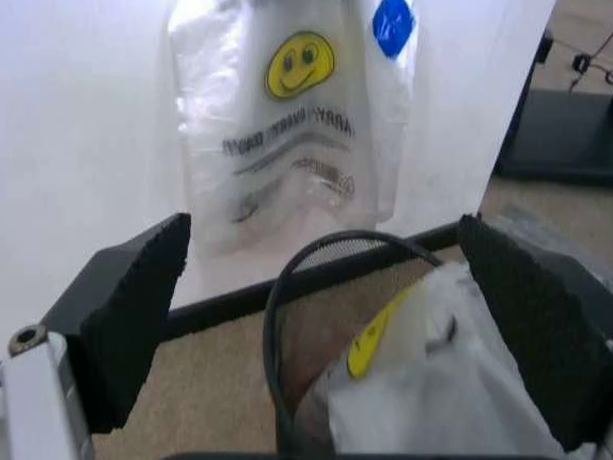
- closest between the point at column 519, row 251 and the point at column 35, row 183: the point at column 519, row 251
- Euclidean the point at column 519, row 68–the point at column 505, row 3: 12.4 cm
- distance from camera to the point at column 151, row 168: 44.9 cm
- distance camera to the point at column 505, row 3: 56.7 cm
- camera range to the point at column 334, row 283: 71.7 cm
